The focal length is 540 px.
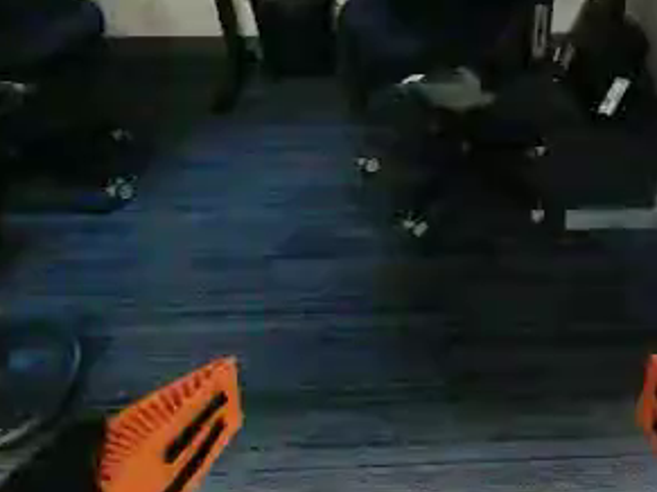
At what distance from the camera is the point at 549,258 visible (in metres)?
1.410

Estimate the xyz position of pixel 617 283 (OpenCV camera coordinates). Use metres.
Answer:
(0.759, 0.099, 1.308)

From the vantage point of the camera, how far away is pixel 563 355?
116.5cm

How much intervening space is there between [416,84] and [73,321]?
40.60 inches

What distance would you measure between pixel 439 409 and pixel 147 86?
6.563ft

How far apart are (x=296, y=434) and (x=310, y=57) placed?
1805 millimetres

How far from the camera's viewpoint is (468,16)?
1342 millimetres

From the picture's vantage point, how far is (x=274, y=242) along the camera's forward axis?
5.267 ft

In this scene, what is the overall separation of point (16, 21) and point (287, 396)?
122.8cm

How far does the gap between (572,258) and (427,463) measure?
72.0 centimetres

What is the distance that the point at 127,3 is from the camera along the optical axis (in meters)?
2.655

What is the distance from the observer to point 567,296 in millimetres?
1297

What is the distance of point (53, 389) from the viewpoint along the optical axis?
1.199 meters

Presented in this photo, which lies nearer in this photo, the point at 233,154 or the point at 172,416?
the point at 172,416

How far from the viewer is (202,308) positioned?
1.434 meters

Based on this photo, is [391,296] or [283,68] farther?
[283,68]

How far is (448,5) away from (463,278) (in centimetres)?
73.0

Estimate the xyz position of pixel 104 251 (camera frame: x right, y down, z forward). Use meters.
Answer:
(-0.610, 0.017, 1.651)

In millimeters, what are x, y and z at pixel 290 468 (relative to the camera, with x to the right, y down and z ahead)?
(-69, 432, 1072)

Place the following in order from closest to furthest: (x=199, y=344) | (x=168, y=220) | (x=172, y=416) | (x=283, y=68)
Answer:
(x=172, y=416), (x=199, y=344), (x=168, y=220), (x=283, y=68)

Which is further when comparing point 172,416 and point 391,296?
point 391,296

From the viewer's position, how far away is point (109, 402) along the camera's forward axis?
1.246 m

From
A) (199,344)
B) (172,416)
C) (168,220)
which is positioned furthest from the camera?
(168,220)
